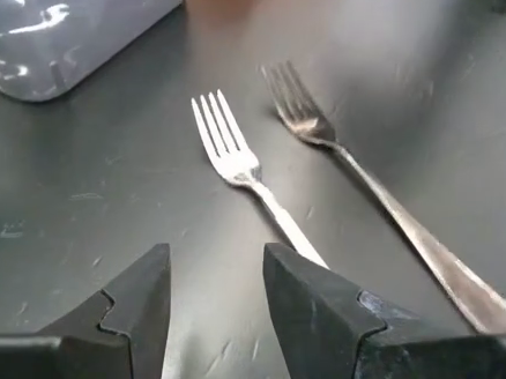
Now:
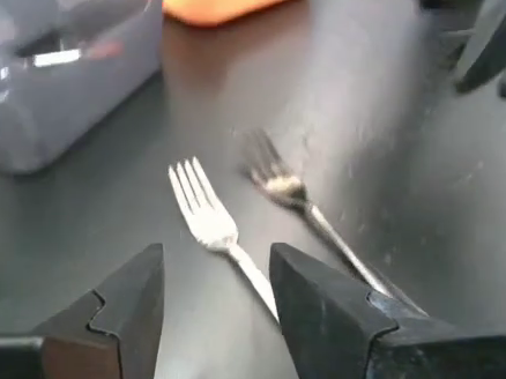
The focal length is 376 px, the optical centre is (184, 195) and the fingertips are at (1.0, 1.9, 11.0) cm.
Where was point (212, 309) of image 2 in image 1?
[231, 243]
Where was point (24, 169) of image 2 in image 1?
[38, 97]
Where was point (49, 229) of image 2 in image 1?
[63, 157]
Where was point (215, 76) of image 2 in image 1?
[241, 14]
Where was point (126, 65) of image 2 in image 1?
out of view
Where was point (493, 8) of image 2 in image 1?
out of view
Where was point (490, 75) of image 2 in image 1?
out of view
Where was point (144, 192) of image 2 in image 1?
[166, 123]
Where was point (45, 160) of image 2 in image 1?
[60, 88]
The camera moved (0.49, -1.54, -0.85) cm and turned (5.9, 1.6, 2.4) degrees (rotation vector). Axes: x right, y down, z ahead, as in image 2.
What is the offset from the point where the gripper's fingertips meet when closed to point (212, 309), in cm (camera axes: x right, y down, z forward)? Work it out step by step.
In image 1: (231, 243)
Lens distortion: small
Corrected for the turn = (231, 243) rotated by (-5.9, -1.6, -2.4) degrees = (224, 281)
Disparity in y = 281 - 309 = -28 px
Pixels from centre = 281 - 195 = 86 px
Depth = (focal length * move down - pixels from centre * move ahead) / disparity = (376 * (-1.54) - 86 * (-0.85)) / (-28) = (-579.04 - (-73.1)) / (-28) = -505.94 / (-28) = 18.1 cm
Right of the camera = (x - centre x) * depth / focal length = (212 - 184) * 18.1 / 376 = 1.3 cm
Down from the camera = (y - centre y) * depth / focal length = (309 - 195) * 18.1 / 376 = 5.5 cm
From the fingertips = (right, down, depth) - fingertips = (1.3, 5.5, 18.1) - (1.0, 1.9, 11.0) = (0.3, 3.6, 7.1) cm
Between the fingers? no
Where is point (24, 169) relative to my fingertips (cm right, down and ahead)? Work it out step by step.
In image 1: (38, 97)
Lens distortion: small
Corrected for the turn = (38, 97) rotated by (-5.9, -1.6, -2.4) degrees = (26, 143)
Disparity in y = 143 - 169 = -26 px
Pixels from centre = 143 - 195 = -52 px
Depth = (focal length * move down - pixels from centre * move ahead) / disparity = (376 * (-1.54) - (-52) * (-0.85)) / (-26) = (-579.04 - 44.2) / (-26) = -623.24 / (-26) = 24.0 cm
Right of the camera = (x - centre x) * depth / focal length = (24 - 184) * 24.0 / 376 = -10.2 cm
Down from the camera = (y - centre y) * depth / focal length = (169 - 195) * 24.0 / 376 = -1.7 cm
From the fingertips = (right, down, depth) - fingertips = (-10.2, -1.7, 24.0) - (1.0, 1.9, 11.0) = (-11.2, -3.6, 13.0) cm
Between the fingers? no
